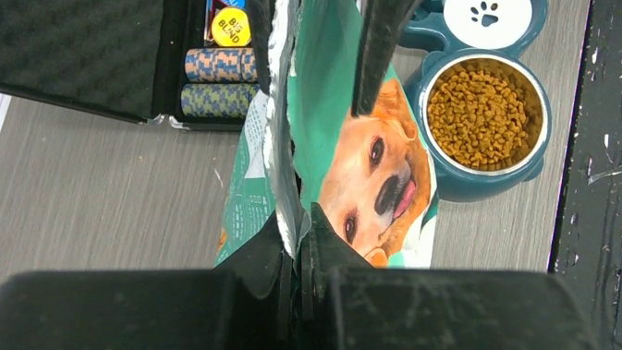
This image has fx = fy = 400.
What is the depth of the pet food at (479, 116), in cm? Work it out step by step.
True size ≈ 9.9 cm
Edge pixels: (428, 120), (528, 114)
Size in the image = √((528 - 428)² + (120 - 114)²) = 100 px
Depth = focal length · true size / size in the image = 400 · 9.9 / 100 = 39.6 cm
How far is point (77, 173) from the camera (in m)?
0.517
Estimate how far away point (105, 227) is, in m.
0.499
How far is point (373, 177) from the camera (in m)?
0.197
